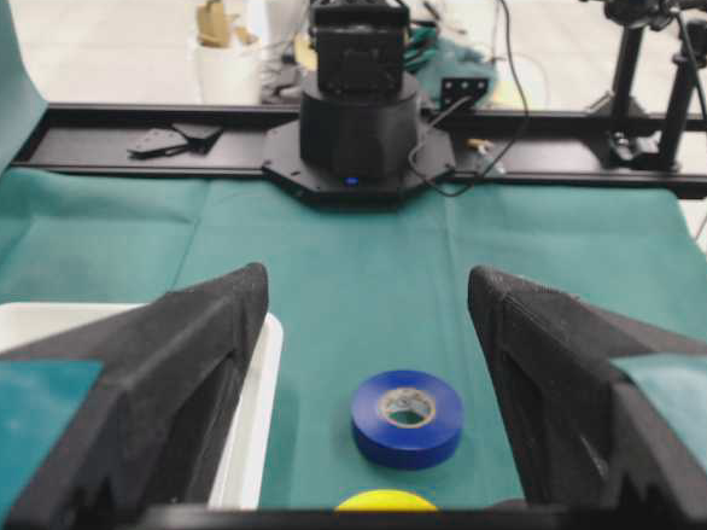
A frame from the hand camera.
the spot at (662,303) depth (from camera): 65.5 centimetres
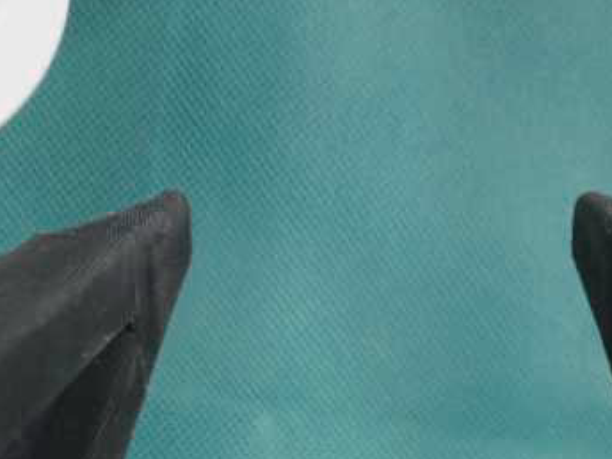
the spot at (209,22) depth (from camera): 21.8 centimetres
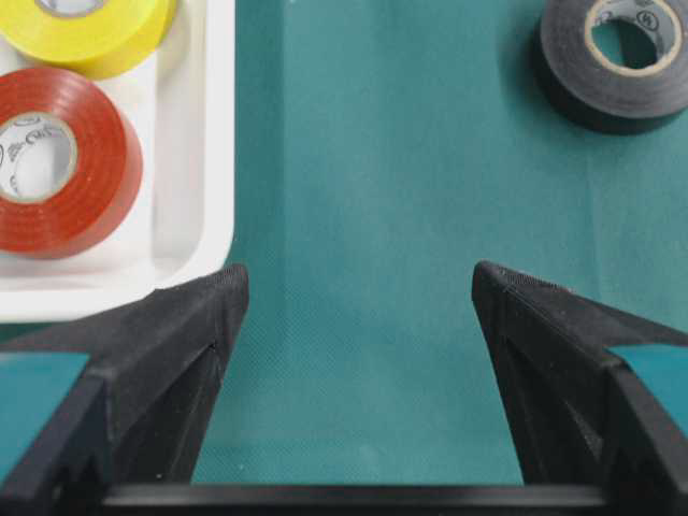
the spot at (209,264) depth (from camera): 22.9 centimetres
